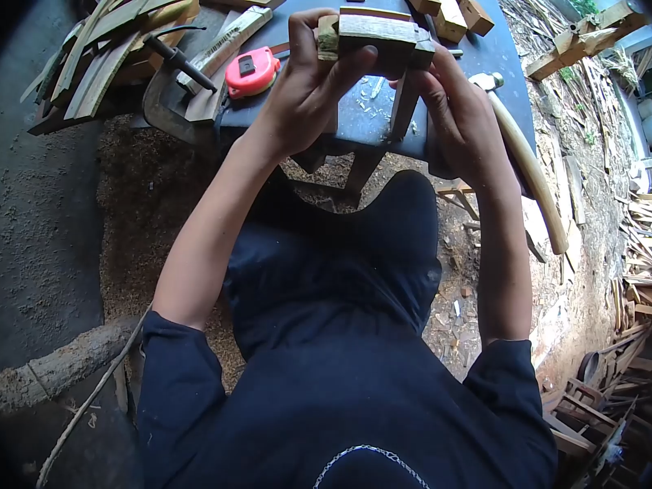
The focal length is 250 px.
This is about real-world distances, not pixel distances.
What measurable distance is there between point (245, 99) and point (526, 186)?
1.327 ft

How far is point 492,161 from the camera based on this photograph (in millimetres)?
172

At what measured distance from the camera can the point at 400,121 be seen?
242mm

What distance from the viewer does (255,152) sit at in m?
0.200

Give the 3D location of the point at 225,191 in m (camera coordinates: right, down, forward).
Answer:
(-0.092, -0.048, 0.213)

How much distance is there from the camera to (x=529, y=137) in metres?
0.271

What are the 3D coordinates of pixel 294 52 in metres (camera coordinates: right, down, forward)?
(-0.026, -0.145, 0.148)

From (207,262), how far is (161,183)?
2.960 feet

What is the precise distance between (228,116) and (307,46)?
17.1 cm

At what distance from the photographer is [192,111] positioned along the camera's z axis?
261 millimetres

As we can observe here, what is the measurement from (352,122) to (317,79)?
120 mm

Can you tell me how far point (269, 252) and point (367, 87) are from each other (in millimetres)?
301

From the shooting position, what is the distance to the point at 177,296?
218 millimetres

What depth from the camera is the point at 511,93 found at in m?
0.279

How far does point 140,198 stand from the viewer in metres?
0.843

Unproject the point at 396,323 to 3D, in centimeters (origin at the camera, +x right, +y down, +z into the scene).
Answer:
(11.9, 13.5, 40.3)

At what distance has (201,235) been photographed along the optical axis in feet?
0.713

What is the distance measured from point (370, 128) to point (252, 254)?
27.5 cm
